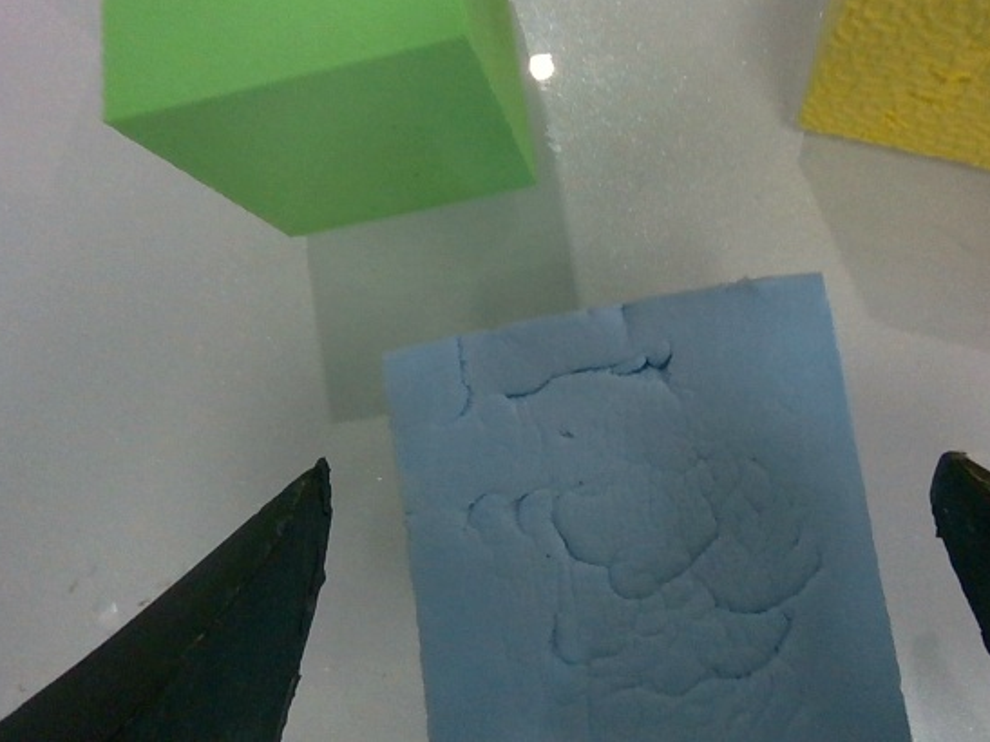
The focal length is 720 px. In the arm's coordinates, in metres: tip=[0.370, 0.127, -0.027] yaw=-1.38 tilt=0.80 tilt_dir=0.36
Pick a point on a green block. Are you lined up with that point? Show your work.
Green block: at (310, 49)
Going straight down, the gripper lands at: (599, 477)
Error right in the image: about -0.044 m
Error up in the image: about 0.064 m
Image right, in the arm's axes = (cos(yaw), sin(yaw)) = (cos(-1.38), sin(-1.38)) = (0.190, -0.982)
Image up, in the arm's axes = (-sin(yaw), cos(yaw)) = (0.982, 0.190)
Move = error right * image right + error up * image up = -0.044 * (0.190, -0.982) + 0.064 * (0.982, 0.190) = (0.054, 0.055) m
Goal = tip + move = (0.370, 0.127) + (0.054, 0.055) = (0.424, 0.182) m
Distance to move = sqrt(0.054^2 + 0.055^2) = 0.077 m
Lined up (within 0.02 m)? 0.077 >= 0.02, so no
